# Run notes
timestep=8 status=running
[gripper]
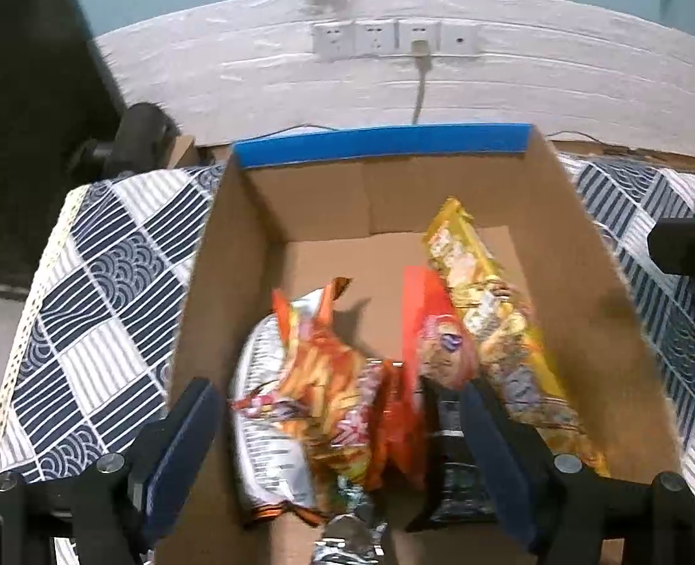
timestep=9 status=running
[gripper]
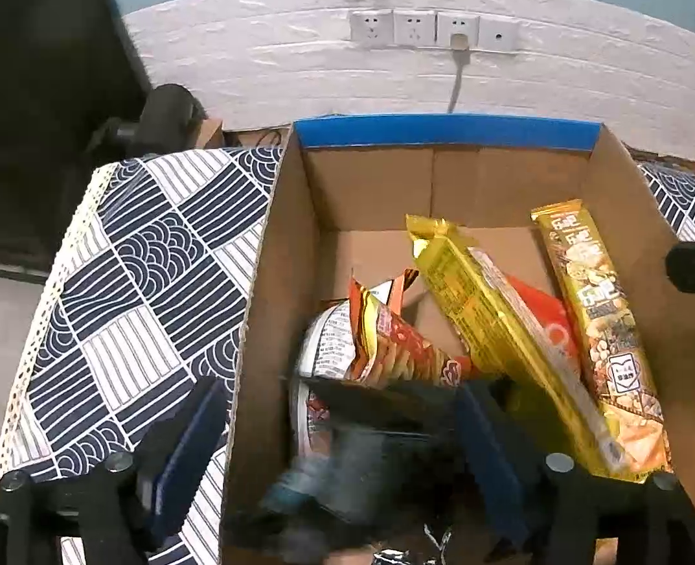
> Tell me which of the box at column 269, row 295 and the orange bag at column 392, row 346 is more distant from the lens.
the box
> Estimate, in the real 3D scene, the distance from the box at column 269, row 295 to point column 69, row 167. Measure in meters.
about 0.69 meters
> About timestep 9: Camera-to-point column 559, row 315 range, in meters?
about 0.24 meters
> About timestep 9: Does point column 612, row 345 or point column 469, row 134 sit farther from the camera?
point column 469, row 134
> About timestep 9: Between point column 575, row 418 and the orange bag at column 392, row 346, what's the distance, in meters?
about 0.10 meters
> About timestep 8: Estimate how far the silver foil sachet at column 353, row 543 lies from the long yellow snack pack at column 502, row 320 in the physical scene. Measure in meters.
about 0.16 meters
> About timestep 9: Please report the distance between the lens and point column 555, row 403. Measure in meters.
about 0.17 meters
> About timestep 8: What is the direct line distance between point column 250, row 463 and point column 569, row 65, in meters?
about 0.93 meters
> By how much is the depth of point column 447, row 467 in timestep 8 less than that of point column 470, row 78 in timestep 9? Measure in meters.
0.57 meters
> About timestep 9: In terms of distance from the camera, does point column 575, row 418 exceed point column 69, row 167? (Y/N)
N
